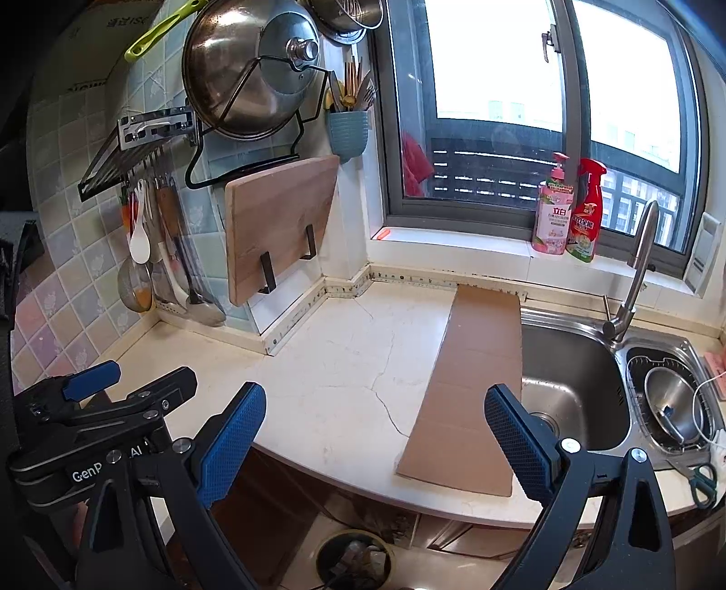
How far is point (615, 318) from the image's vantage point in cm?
50.6

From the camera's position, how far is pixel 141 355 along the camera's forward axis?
0.63 metres

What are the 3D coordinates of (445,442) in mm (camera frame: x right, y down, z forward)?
(113, 203, 395)

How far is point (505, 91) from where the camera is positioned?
55.1cm

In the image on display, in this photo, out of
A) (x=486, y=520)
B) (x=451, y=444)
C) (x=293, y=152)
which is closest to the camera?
(x=486, y=520)

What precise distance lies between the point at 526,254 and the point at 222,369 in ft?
2.65

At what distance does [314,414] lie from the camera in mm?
464

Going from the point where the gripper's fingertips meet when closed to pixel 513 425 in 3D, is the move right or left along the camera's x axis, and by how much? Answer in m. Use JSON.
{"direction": "right", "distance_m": 0.051}

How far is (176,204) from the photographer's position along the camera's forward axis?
429 mm

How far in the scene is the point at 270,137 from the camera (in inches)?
18.70

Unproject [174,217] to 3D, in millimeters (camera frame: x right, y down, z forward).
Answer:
(-392, -187, 438)

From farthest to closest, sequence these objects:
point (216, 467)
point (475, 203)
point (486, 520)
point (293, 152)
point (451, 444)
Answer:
point (475, 203) → point (293, 152) → point (451, 444) → point (486, 520) → point (216, 467)

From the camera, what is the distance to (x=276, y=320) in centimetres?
61.5

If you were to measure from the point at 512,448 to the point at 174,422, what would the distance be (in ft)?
2.02

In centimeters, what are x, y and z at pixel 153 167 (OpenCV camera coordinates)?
(-45.0, -29.6, 39.1)

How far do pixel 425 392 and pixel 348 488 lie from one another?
21.0 centimetres

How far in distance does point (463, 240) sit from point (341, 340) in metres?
0.43

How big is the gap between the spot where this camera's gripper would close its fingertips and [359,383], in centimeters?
39.7

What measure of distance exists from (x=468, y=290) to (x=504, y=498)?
52.6 centimetres

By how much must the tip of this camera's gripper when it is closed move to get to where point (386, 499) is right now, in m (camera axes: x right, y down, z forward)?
(0.020, 0.240, 0.219)

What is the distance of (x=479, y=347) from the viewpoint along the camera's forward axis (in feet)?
1.81

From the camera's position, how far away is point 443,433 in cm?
40.8

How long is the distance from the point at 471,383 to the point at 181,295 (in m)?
0.65

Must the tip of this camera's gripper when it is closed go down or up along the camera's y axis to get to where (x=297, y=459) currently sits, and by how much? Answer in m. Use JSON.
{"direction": "down", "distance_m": 0.199}

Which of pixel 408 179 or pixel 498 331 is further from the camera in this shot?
pixel 408 179

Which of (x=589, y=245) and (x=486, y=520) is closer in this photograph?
(x=486, y=520)

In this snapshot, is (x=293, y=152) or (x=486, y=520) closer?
(x=486, y=520)
